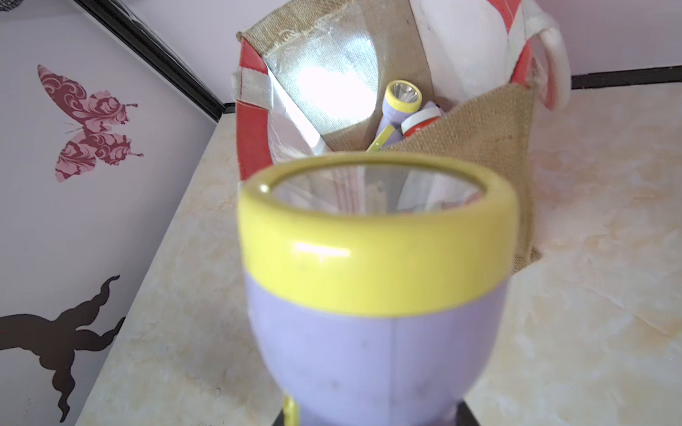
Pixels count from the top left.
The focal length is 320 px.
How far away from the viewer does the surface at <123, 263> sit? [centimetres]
69.9 centimetres or so.
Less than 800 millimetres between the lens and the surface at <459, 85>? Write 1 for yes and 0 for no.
1
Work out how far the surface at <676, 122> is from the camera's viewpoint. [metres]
0.319 metres, roughly.
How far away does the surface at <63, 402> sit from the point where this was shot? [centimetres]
Roughly 63.8 centimetres.
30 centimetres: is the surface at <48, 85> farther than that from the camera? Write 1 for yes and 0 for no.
1
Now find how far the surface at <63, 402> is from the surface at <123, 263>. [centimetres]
Looks like 24.8 centimetres.
